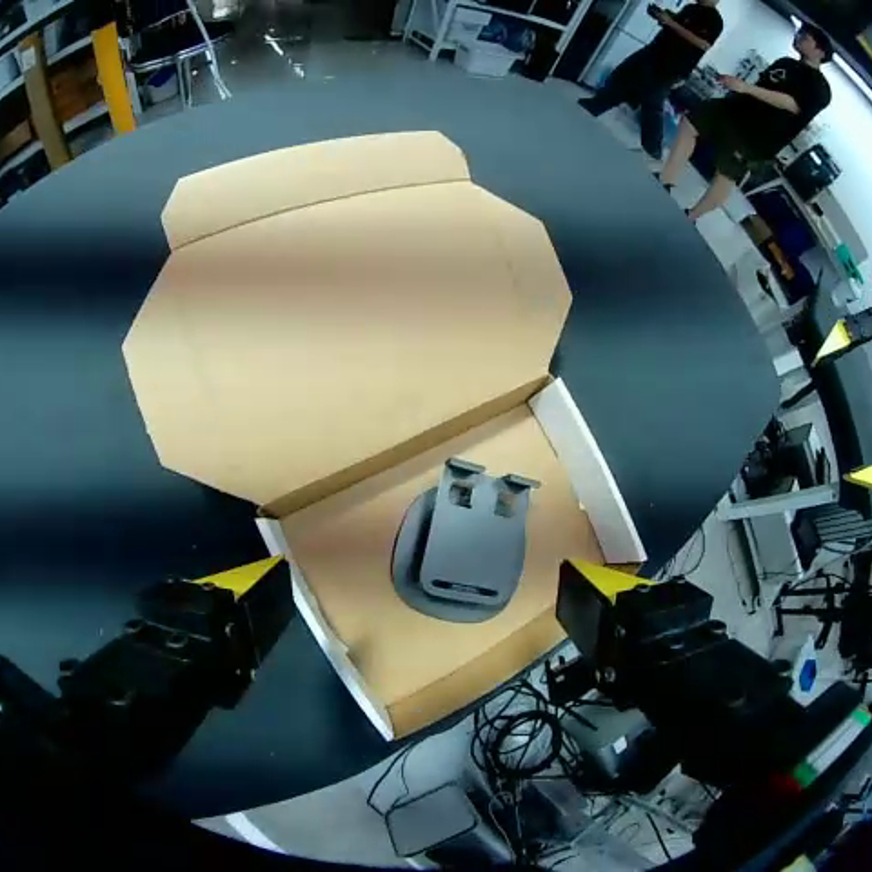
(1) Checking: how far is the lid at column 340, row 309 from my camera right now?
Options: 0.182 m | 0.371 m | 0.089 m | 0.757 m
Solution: 0.182 m
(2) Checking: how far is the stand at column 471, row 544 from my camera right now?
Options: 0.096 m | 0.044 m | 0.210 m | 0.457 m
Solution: 0.210 m
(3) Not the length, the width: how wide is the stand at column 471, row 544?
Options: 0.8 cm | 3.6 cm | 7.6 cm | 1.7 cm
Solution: 7.6 cm
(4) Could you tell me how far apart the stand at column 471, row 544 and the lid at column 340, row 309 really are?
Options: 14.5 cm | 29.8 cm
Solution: 14.5 cm
